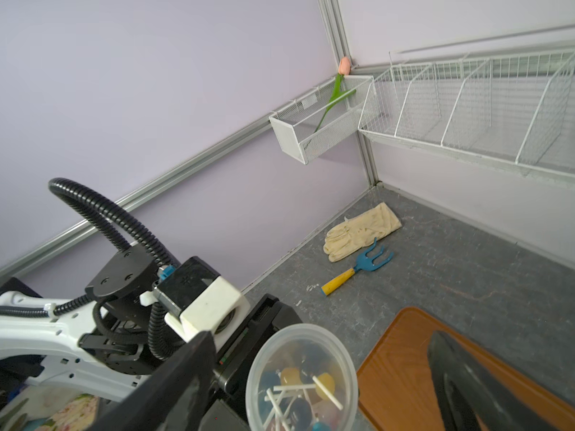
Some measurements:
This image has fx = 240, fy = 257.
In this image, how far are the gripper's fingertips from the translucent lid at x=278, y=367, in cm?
roughly 5.1 centimetres
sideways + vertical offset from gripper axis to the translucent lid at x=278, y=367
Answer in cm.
left by 2.3 centimetres / down by 4.2 centimetres
